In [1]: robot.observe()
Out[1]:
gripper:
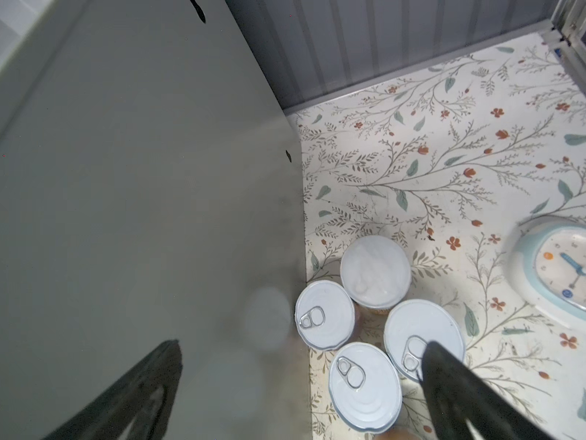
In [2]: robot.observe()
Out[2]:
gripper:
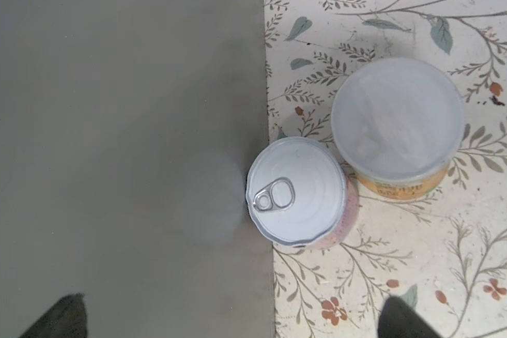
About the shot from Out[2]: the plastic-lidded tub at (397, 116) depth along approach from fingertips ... 0.129 m.
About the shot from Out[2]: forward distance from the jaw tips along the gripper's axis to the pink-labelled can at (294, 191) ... 0.141 m.
